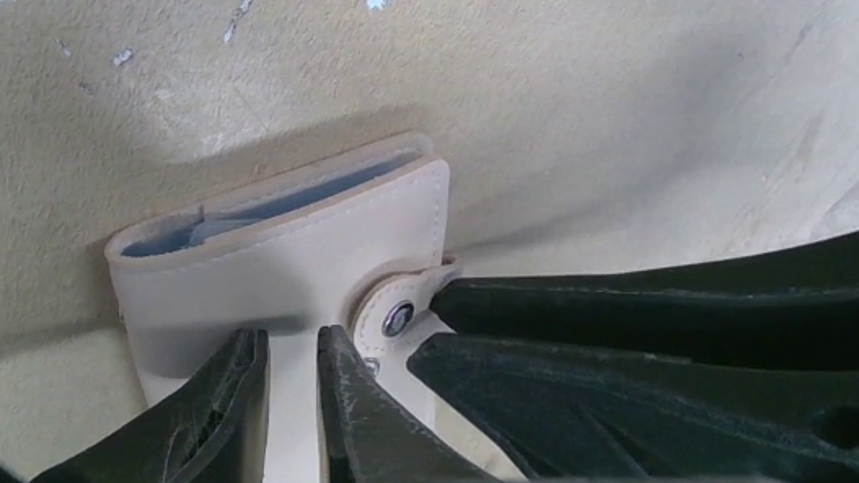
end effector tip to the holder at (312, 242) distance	2 cm
